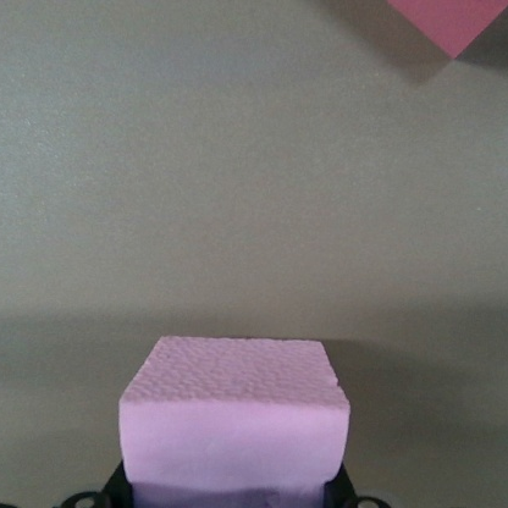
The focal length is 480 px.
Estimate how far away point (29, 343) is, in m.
0.204
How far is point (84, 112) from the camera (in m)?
0.190
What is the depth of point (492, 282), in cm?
19.5
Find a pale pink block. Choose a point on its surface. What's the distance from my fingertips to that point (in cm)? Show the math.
Where the fingertips would meet: at (235, 477), depth ~ 16.4 cm
Pale pink block: at (225, 414), depth ~ 12.3 cm
Ahead = object depth - fingertip depth = 12.3 - 16.4 = -4.1 cm
Right of the fingertips ~ 0.0 cm
Down from the fingertips ~ -3.2 cm
Distance = sqrt(ahead**2 + right**2 + down**2) = sqrt((-4.1)**2 + 0.0**2 + (-3.2)**2) = 5.2 cm
